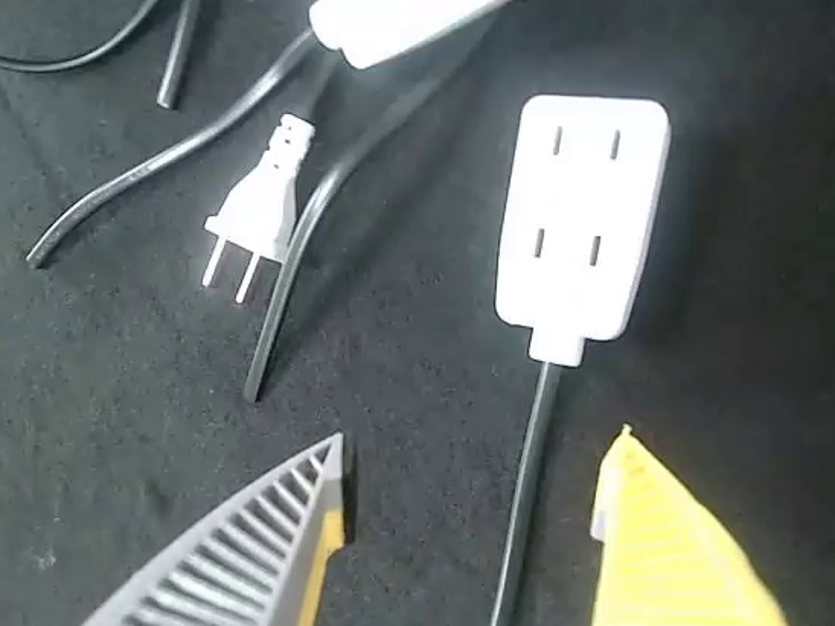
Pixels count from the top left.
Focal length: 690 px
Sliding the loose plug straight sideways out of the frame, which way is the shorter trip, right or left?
left
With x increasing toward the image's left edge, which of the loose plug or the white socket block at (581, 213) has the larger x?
the loose plug
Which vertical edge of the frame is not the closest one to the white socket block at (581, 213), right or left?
left
